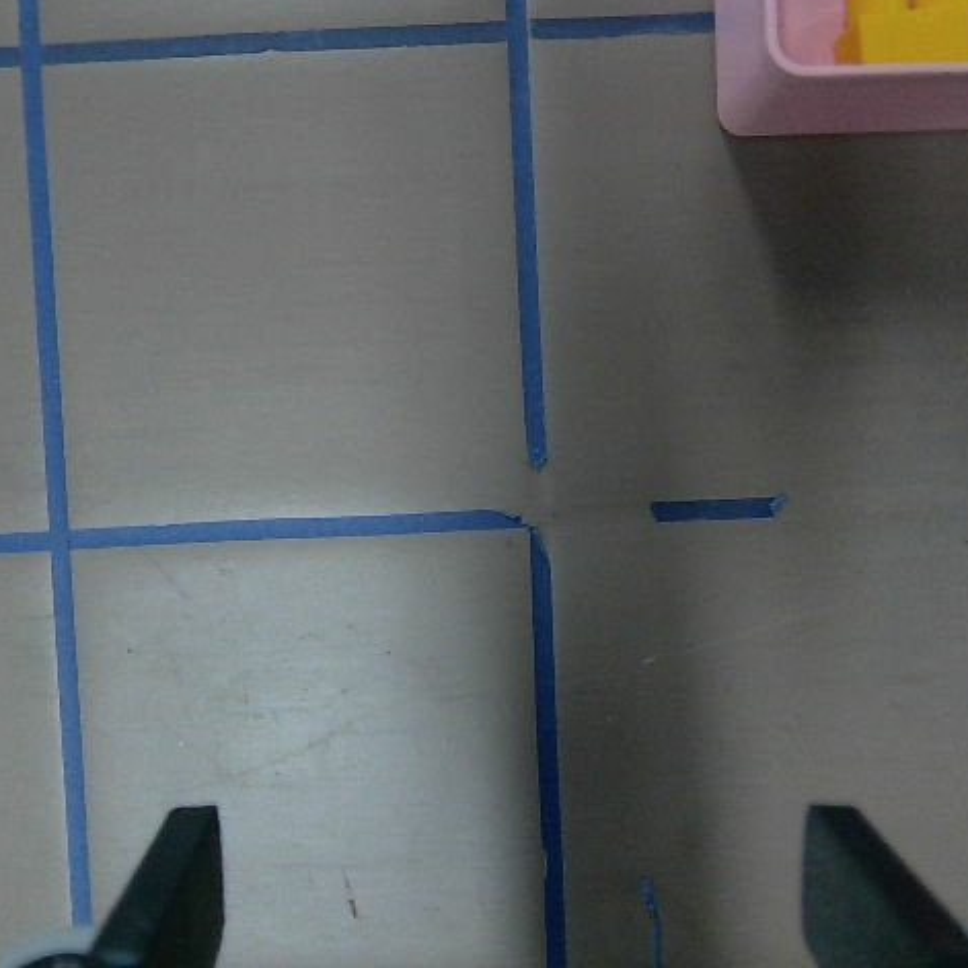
on the wrist cam picture how far up or down is the yellow block from where the fingers aim
Report lengths in centimeters. Use a full sentence. -> The gripper-frame vertical offset from the gripper line to the yellow block comes out to 23cm up.
Could you work out how far sideways the hand has to go to line up with the yellow block in centimeters? Use a full sentence. -> Seen from the wrist camera, the yellow block is offset from the fingertips by 22cm right.
Question for the scene: gripper goes 74cm ahead in its facing direction — is the yellow block still beyond it? Return a boolean. -> False
